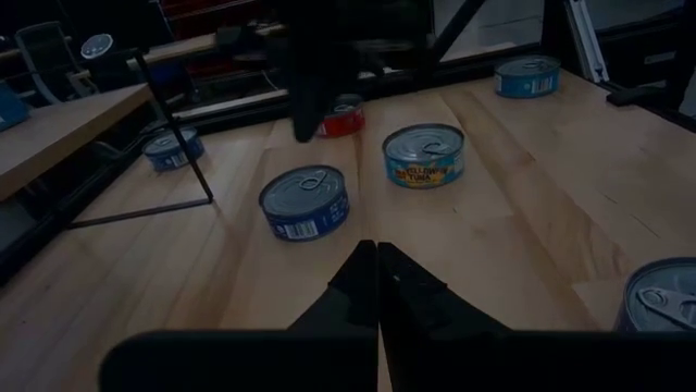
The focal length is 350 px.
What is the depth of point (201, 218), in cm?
39.4
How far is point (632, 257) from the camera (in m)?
0.238
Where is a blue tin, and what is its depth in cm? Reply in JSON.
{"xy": [527, 75], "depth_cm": 46.4}
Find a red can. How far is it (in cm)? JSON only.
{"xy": [344, 121], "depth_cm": 48.8}
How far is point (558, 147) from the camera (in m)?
0.365
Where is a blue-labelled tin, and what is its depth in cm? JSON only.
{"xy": [302, 199], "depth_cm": 32.7}
